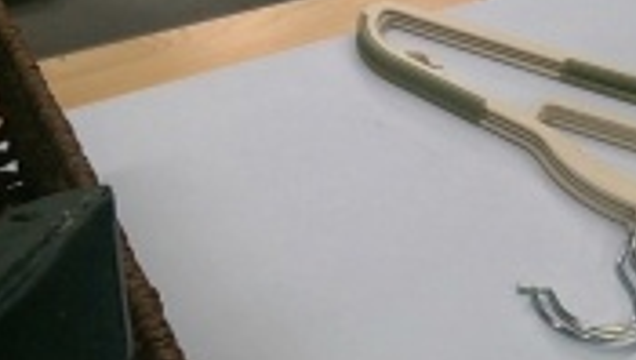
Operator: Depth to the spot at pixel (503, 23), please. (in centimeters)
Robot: 53.4 cm
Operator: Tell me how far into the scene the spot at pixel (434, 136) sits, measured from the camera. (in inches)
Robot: 17.0 in
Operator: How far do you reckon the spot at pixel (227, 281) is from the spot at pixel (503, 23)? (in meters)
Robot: 0.292 m
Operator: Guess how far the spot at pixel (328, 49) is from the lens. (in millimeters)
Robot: 505 mm
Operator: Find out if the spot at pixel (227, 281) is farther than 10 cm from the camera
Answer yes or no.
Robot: yes
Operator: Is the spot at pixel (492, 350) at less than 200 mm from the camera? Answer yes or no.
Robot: no
